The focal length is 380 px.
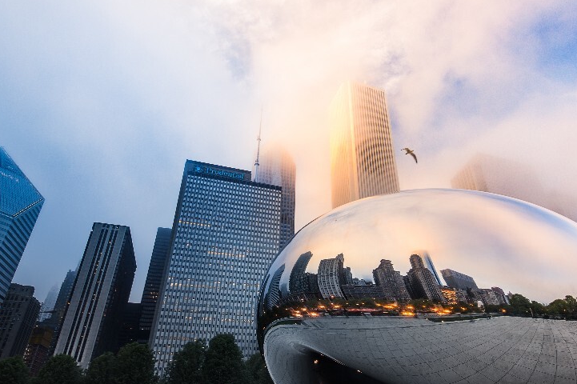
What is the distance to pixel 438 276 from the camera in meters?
7.14

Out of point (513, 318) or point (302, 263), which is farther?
point (302, 263)

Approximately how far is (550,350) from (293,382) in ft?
21.3

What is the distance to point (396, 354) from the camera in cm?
754

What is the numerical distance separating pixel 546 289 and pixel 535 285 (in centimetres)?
23

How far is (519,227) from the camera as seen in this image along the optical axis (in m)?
7.63

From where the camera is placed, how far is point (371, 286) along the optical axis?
754 centimetres

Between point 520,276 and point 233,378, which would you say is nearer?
point 520,276

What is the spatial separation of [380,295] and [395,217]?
5.99ft

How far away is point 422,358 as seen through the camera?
7.36m

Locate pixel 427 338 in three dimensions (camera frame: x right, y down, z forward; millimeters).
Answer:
(2773, 2933, 7149)

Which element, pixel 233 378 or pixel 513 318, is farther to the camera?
pixel 233 378

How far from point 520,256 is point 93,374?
49.0 meters

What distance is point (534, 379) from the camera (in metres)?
6.81

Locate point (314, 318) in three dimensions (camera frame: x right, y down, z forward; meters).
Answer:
(0.61, 2.80, 8.18)

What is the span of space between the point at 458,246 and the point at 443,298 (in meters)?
1.13

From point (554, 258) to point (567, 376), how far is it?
2277 mm

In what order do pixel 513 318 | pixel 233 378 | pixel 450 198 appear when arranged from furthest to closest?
pixel 233 378 > pixel 450 198 > pixel 513 318

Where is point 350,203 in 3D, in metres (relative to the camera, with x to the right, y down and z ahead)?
(1.74, 0.37, 10.28)

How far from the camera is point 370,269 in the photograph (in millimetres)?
7658

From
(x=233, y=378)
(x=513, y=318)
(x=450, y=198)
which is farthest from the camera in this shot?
(x=233, y=378)

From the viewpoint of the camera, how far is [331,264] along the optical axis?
817 cm

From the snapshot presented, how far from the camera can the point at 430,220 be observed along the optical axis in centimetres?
794
